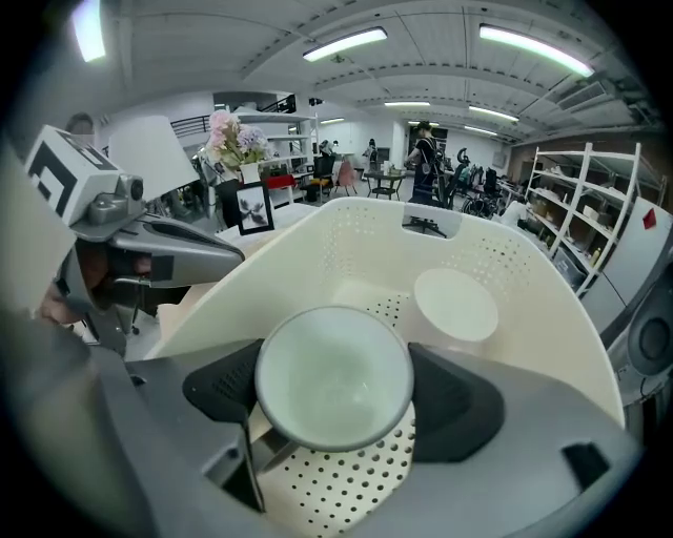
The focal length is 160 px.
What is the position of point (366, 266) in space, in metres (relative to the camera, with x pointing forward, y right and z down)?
(0.241, 0.045, -0.001)

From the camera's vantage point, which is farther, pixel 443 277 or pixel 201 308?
pixel 443 277

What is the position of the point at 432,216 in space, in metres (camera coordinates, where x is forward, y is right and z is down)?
(0.173, 0.117, -0.061)

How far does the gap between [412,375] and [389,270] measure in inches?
7.00

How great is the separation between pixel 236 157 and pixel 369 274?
0.481 meters

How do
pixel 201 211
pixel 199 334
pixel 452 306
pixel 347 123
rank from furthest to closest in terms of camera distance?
pixel 347 123 → pixel 201 211 → pixel 452 306 → pixel 199 334

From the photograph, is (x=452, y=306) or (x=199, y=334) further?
(x=452, y=306)

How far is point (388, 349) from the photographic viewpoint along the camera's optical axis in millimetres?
76

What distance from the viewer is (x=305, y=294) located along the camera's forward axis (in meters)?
0.164

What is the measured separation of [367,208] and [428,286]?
0.401 ft

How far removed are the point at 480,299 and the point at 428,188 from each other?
2550 mm

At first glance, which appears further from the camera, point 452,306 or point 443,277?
point 443,277

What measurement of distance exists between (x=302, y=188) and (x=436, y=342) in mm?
3355

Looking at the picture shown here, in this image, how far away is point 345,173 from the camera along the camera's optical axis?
122.78 inches

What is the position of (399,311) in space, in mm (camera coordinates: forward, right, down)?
(219, 91, 65)

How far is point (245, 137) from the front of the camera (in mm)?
312

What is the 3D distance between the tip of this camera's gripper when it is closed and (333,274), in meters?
0.134

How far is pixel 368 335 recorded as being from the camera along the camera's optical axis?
0.083 m

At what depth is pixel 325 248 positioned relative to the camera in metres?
0.191

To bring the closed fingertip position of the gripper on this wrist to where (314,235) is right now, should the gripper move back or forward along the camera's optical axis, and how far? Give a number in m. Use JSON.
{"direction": "forward", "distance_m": 0.056}

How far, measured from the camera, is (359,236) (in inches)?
8.62

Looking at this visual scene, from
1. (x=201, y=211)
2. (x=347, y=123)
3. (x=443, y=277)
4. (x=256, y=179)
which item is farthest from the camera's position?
(x=347, y=123)

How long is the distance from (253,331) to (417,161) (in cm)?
286.1

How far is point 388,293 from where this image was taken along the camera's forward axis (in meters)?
0.245

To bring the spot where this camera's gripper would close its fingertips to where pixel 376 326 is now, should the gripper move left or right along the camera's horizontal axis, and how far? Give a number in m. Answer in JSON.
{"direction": "right", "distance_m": 0.030}

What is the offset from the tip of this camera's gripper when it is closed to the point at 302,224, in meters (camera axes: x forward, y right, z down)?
(0.030, -0.024, -0.091)

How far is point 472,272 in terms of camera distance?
179 mm
